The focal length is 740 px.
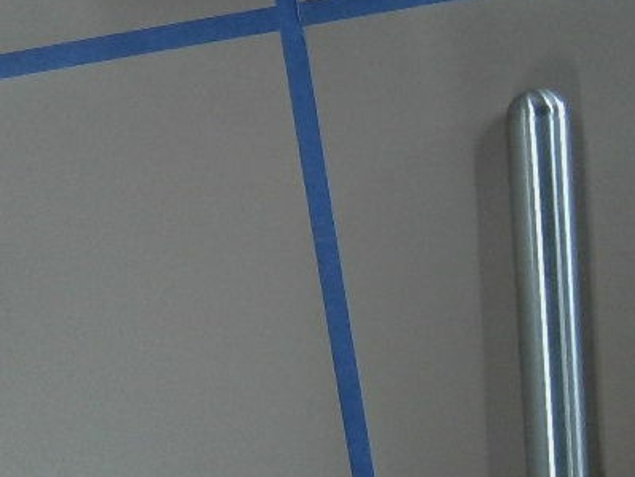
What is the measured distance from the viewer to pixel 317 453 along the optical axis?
32.4 cm

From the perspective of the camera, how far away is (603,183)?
1.058ft

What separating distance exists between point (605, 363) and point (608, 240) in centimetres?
5.4

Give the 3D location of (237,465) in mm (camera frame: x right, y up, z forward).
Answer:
(-35, -101, 323)

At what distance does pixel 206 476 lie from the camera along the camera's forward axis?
32.3cm

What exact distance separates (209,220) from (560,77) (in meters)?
0.16

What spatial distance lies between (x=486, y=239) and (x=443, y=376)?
0.06 m

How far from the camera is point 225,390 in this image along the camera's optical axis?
32.1cm

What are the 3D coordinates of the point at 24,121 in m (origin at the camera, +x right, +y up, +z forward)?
(-0.123, 0.049, 0.309)

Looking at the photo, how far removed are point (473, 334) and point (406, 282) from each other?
1.48 inches

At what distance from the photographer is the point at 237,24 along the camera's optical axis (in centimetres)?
31.1

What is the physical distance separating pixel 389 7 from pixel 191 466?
8.44 inches

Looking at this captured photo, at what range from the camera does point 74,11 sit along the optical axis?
1.009 ft

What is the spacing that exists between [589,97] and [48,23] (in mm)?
226

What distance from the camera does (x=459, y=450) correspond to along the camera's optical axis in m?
0.33

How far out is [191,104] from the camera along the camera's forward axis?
31.2 centimetres

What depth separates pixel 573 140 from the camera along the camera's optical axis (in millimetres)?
321

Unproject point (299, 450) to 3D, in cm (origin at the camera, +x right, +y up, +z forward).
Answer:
(-0.8, -9.5, 32.4)
